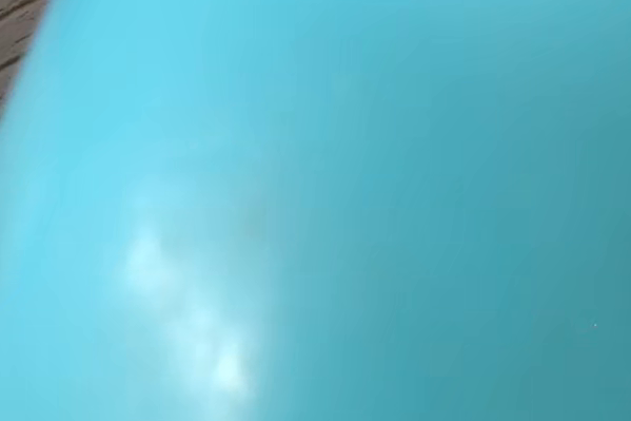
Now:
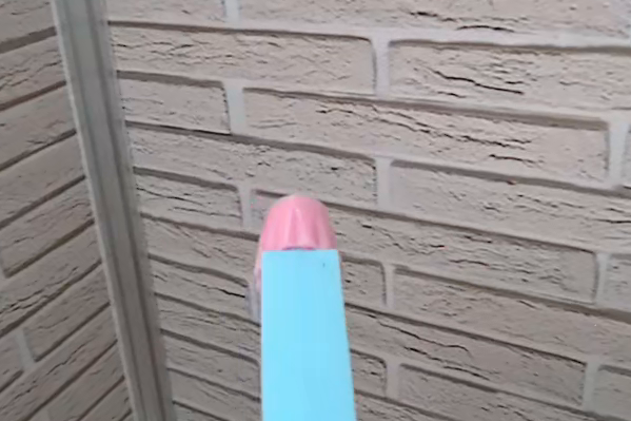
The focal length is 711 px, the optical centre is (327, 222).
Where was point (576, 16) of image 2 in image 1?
out of view
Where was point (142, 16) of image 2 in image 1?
out of view
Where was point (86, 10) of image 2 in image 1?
out of view
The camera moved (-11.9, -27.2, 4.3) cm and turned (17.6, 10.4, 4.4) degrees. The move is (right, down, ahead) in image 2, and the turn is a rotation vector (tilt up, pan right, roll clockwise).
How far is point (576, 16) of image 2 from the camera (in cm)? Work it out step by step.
Same point in image 1: out of view, so can't triangulate
Depth ≈ 47.9 cm
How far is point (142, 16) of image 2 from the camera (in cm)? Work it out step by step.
Same point in image 1: out of view, so can't triangulate
Depth ≈ 66.6 cm
